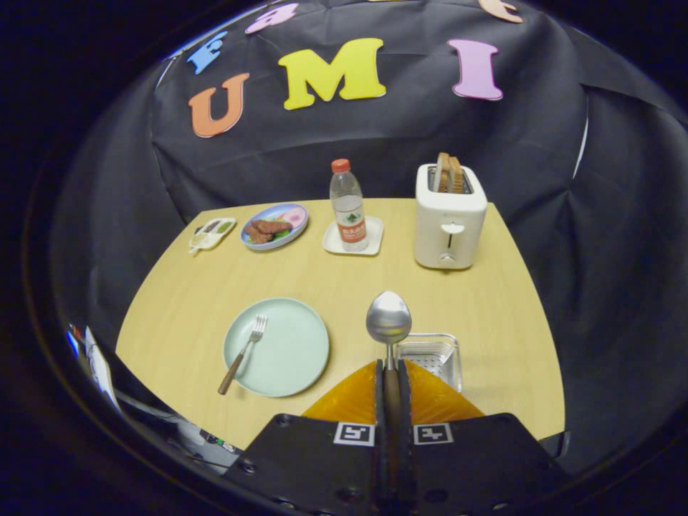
Find a plate and give the pixel.
x=287, y=351
Now determine: the fork or the point at x=317, y=206, which is farther from the camera?
The point at x=317, y=206.
Tell me the depth offset from the point at x=462, y=263 to the small dish at x=211, y=233.
Roughly 28.0 cm.
Does the photo show a toaster?
Yes.
